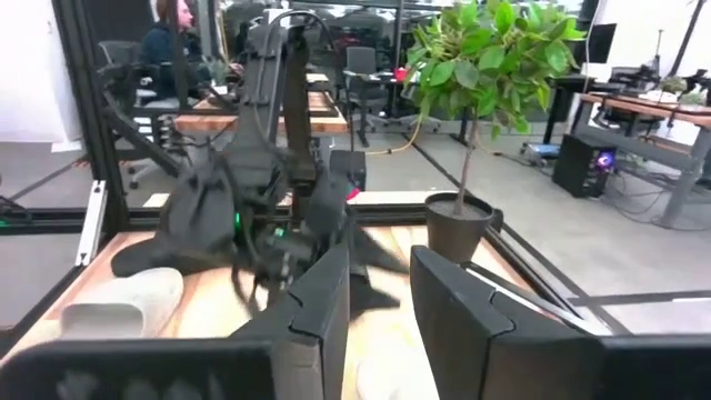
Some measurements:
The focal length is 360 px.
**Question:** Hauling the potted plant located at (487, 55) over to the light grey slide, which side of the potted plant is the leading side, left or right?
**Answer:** Left.

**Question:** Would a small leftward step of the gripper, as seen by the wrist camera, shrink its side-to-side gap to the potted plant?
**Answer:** No.

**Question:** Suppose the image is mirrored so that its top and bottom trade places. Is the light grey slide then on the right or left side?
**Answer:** Left.

